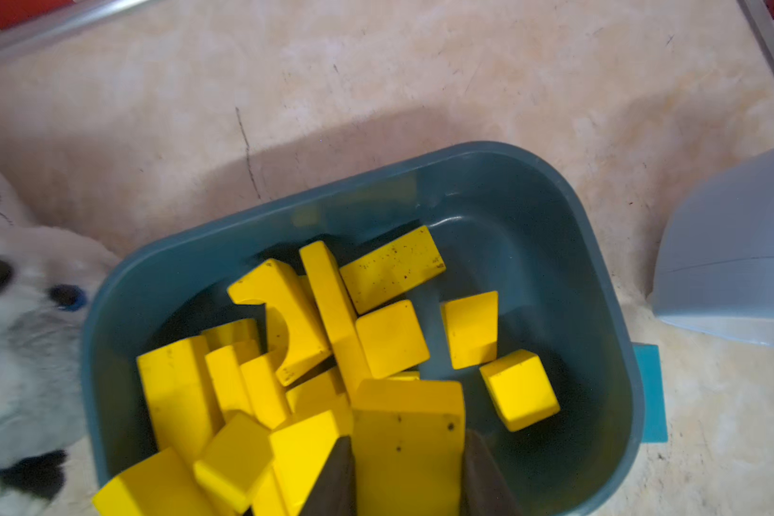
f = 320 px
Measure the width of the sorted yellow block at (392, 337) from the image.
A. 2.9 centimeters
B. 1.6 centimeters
A
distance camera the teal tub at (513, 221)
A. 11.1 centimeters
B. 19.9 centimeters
B
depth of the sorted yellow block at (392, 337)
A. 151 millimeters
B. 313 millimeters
A
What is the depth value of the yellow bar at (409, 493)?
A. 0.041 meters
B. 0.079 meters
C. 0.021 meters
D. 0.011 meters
B
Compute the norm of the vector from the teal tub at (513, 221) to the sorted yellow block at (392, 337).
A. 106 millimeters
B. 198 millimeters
A
